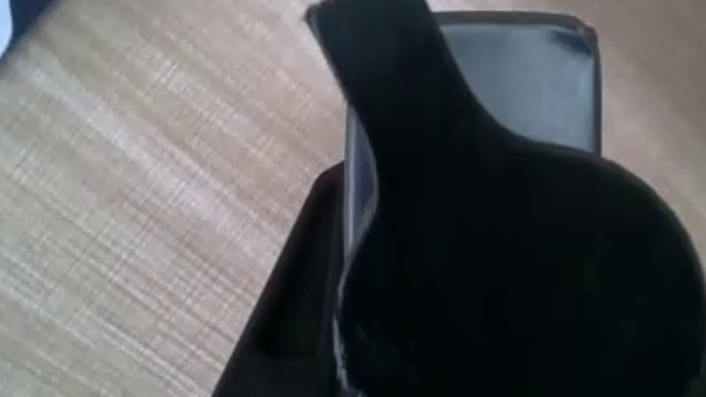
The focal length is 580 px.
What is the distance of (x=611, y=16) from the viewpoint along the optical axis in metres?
0.216

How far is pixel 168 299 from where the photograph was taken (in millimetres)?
208

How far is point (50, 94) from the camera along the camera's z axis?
19.7 centimetres

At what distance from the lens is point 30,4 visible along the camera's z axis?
0.191 metres

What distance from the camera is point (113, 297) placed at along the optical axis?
206 millimetres

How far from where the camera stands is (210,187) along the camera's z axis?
8.11 inches

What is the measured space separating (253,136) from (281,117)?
1.2cm

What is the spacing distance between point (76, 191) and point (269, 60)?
3.09 inches

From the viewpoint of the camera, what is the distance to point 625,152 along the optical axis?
22.2 centimetres

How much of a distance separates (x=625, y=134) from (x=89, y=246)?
0.203 m

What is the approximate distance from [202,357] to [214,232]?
0.150 ft

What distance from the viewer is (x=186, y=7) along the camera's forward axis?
0.199 m

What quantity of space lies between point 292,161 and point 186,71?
0.153ft

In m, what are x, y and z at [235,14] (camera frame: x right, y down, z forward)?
(-0.040, -0.063, 0.202)

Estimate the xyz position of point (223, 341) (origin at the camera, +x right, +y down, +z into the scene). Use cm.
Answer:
(-4.7, 5.2, 21.1)

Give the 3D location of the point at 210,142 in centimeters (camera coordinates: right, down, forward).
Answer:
(-4.9, -2.0, 20.4)

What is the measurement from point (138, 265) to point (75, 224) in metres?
0.025

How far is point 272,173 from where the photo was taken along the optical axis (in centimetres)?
20.7
